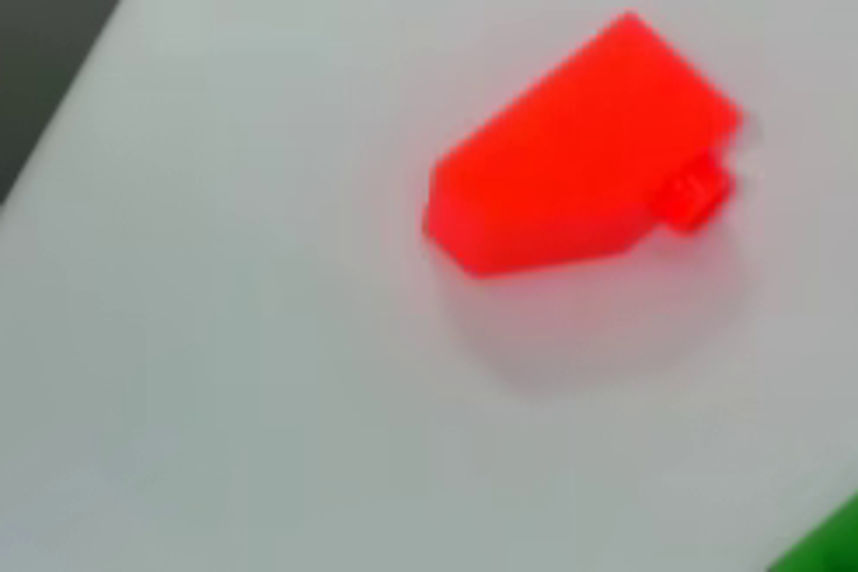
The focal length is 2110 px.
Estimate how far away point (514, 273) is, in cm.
25.2
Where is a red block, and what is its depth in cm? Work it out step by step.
Pixel: (580, 151)
Edges: (469, 272), (710, 81)
Span in pixels = √((710 − 469)² + (272 − 81)²) = 308 px
Real span ≈ 3.5 cm
Distance = focal length × real span / span in pixels = 2110 × 3.5 / 308 = 24.0 cm
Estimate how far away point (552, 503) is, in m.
0.241
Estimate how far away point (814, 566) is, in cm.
23.1
